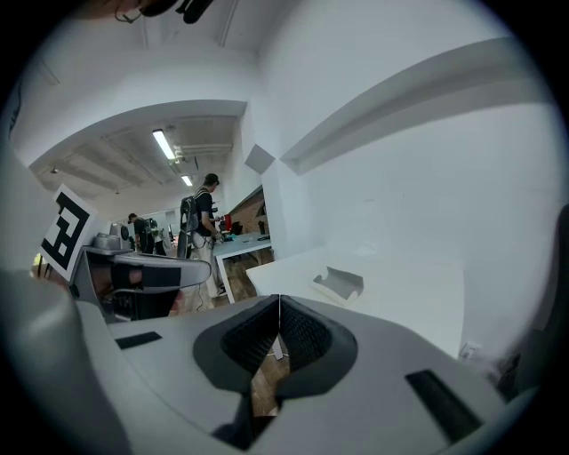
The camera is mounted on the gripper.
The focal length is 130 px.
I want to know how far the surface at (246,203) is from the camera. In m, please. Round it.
Approximately 2.88 m.
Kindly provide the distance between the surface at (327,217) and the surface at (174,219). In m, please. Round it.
~6.25 m
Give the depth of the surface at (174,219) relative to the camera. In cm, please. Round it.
I'd say 476 cm.
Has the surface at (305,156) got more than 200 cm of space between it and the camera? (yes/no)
no
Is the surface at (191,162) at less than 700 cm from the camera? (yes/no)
yes
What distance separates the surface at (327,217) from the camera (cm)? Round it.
Roughly 92 cm from the viewpoint.
